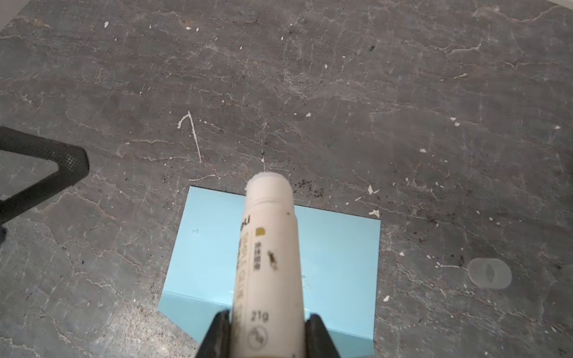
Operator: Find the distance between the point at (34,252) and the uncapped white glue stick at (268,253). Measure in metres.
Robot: 0.365 m.
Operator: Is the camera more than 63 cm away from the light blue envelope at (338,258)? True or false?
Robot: False.
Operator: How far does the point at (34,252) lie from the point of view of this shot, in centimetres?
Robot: 31.6 cm.
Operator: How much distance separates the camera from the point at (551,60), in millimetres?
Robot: 355 mm.
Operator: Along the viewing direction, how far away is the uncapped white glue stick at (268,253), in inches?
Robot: 4.0 in.
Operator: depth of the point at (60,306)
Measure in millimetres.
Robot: 301 mm.
